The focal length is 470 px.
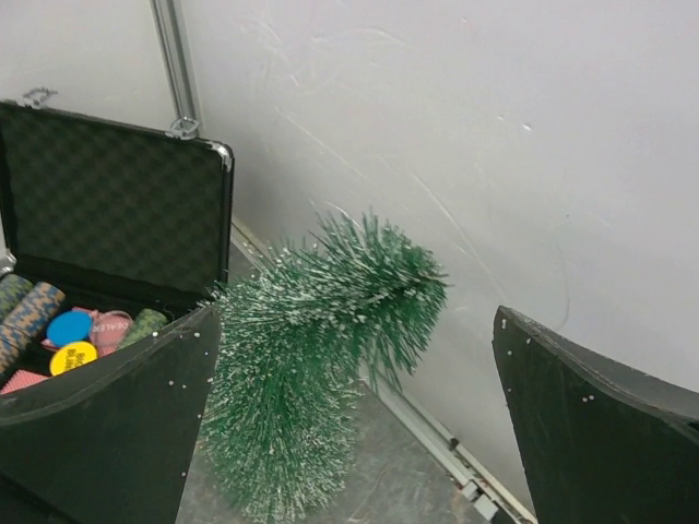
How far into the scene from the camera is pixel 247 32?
522 millimetres

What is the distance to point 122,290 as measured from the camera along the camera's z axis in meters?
0.611

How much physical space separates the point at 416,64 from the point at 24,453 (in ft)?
1.174

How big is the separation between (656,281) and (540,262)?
8.2cm

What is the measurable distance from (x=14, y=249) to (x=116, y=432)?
664mm

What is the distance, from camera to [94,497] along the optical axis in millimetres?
82

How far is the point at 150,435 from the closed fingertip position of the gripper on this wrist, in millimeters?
68

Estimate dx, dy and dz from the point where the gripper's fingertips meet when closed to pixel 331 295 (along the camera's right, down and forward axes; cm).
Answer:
(-0.9, -0.4, 4.9)

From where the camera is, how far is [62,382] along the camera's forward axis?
3.47 inches

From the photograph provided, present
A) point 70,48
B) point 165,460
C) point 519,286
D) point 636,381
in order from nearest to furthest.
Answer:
point 636,381
point 165,460
point 519,286
point 70,48

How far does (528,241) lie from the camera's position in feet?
1.162

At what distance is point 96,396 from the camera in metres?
0.082

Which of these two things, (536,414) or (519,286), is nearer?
(536,414)

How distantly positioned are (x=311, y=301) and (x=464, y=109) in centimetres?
21.6

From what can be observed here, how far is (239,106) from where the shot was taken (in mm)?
613

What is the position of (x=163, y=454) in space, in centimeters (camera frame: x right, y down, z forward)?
(-4.3, 4.5, 10.9)

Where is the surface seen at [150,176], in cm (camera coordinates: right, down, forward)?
(-22.9, -9.9, 54.7)

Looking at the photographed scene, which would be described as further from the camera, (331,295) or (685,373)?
(685,373)

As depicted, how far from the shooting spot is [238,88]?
0.595m

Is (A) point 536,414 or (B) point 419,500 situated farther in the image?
(B) point 419,500

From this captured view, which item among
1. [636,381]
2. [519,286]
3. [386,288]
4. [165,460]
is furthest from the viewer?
[519,286]

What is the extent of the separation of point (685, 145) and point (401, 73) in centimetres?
20.9

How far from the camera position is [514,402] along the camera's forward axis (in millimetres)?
129

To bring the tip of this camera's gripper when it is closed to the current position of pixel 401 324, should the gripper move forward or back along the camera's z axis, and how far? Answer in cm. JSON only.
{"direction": "forward", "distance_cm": 3.6}

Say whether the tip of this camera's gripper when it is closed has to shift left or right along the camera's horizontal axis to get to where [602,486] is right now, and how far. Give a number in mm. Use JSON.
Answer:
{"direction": "right", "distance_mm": 43}

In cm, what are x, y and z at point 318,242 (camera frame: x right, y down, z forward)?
(-4.0, -2.5, 61.5)

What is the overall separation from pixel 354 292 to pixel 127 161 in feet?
1.495
